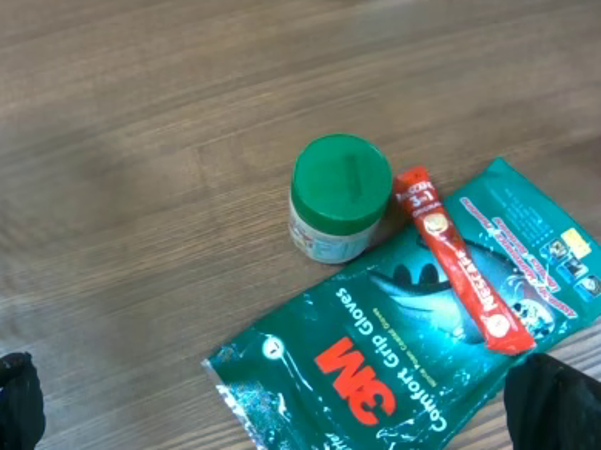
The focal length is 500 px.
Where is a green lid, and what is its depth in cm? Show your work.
Position in the image: (339, 184)
Edge pixels: (341, 134), (341, 235)
Size in pixels = 235 - 134 = 101 px
True size ≈ 6.8 cm
Depth = focal length × true size / size in pixels = 500 × 6.8 / 101 = 33.7 cm
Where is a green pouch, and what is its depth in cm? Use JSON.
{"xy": [361, 373], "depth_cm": 33.5}
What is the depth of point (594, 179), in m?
0.42
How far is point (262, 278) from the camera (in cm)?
38.3
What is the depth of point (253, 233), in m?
0.40
